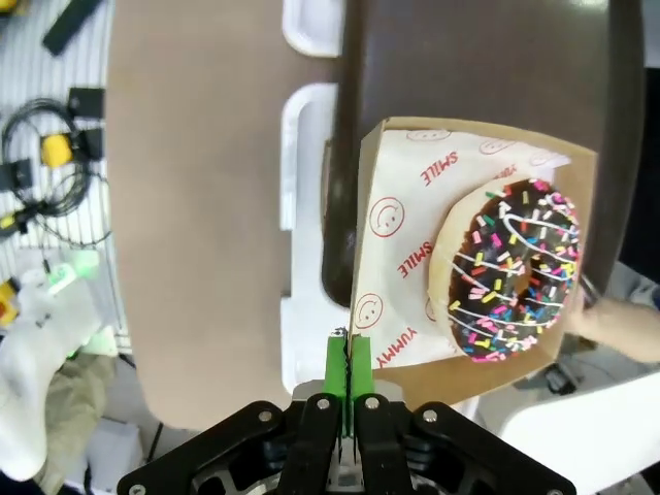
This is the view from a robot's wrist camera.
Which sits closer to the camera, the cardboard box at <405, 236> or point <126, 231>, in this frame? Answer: cardboard box at <405, 236>
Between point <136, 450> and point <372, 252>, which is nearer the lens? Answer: point <372, 252>
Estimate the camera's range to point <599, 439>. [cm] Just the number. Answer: 81.9
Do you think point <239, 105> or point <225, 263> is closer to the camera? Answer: point <239, 105>
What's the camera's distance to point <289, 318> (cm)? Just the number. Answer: 51.6
